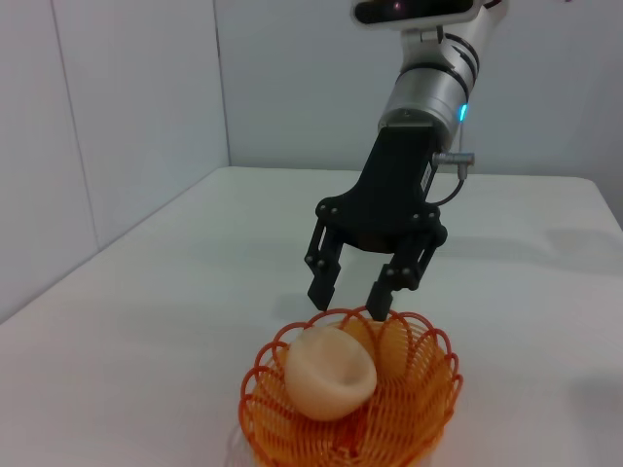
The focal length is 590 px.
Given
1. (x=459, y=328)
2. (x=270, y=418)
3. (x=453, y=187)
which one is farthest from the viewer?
(x=453, y=187)

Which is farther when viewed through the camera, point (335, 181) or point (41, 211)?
point (335, 181)

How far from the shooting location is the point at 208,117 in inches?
36.40

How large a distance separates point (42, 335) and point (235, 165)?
541 millimetres

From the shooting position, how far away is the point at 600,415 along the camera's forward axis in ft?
1.350

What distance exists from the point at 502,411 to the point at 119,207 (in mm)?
490

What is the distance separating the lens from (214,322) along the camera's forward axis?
0.539 meters

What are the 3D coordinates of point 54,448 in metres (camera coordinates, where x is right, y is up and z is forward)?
(-0.166, -0.141, 0.397)

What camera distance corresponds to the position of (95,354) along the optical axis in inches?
19.56

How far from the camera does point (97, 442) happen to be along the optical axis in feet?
1.316

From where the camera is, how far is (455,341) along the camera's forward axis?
50.1cm

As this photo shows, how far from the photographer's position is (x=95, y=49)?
645mm

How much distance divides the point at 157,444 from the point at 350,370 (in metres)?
0.138

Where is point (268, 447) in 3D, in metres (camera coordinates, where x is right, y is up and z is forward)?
(-0.021, -0.124, 0.349)

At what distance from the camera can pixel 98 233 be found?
67.7cm

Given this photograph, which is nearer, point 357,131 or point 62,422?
point 62,422

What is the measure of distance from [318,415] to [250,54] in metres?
0.682

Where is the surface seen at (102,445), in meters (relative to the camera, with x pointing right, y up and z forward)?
(-0.135, -0.139, 0.399)

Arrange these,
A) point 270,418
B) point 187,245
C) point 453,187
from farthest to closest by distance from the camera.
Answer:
1. point 453,187
2. point 187,245
3. point 270,418

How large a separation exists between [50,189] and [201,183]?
1.147ft

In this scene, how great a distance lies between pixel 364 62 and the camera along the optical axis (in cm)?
89.3

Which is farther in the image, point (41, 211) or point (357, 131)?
point (357, 131)

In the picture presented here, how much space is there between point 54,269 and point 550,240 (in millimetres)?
544
